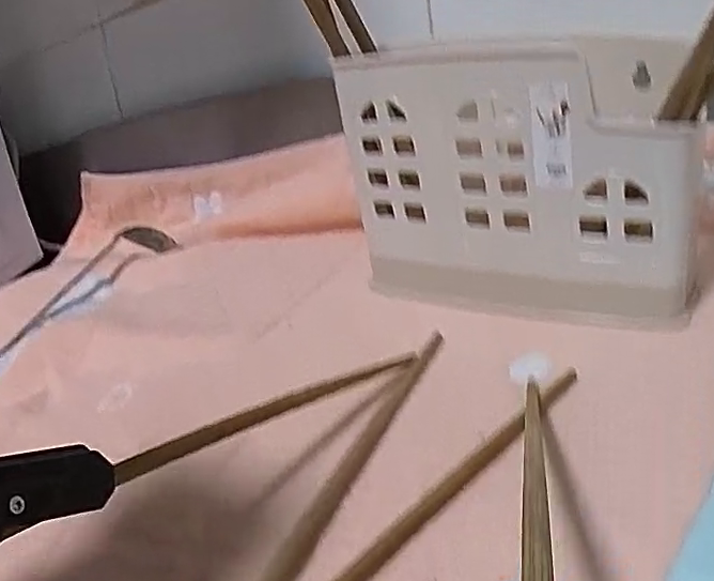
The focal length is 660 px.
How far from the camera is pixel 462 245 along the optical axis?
1.158 ft

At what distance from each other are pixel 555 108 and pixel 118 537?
0.270 meters

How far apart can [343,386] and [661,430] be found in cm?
15.1

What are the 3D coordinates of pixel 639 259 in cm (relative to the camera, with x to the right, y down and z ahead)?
(13.5, -1.9, 30.1)

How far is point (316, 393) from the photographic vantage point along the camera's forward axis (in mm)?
318

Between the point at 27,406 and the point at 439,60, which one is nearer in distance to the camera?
the point at 439,60

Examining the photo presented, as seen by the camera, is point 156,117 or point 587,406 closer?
point 587,406

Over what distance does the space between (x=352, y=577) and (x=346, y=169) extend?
340 millimetres

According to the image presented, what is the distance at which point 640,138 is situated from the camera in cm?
27.3

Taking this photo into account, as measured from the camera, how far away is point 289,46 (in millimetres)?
525

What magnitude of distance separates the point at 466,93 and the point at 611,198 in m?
0.086

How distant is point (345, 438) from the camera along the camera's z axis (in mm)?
284

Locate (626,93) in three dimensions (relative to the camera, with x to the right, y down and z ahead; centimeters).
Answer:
(13.4, -11.0, 31.9)

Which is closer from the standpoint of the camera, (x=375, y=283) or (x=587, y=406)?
(x=587, y=406)

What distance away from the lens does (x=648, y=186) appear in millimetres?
282

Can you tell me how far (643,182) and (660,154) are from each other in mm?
16

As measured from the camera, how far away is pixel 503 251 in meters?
0.338

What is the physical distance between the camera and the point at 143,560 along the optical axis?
0.245m

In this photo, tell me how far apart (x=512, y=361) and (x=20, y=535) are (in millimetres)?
259

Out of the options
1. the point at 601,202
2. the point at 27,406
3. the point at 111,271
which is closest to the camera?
the point at 601,202

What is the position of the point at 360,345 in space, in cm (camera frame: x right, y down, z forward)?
(0.2, 2.9, 35.3)

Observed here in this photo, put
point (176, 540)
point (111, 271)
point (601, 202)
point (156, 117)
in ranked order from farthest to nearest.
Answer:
point (156, 117) > point (111, 271) > point (601, 202) > point (176, 540)

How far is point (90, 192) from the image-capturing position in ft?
2.087
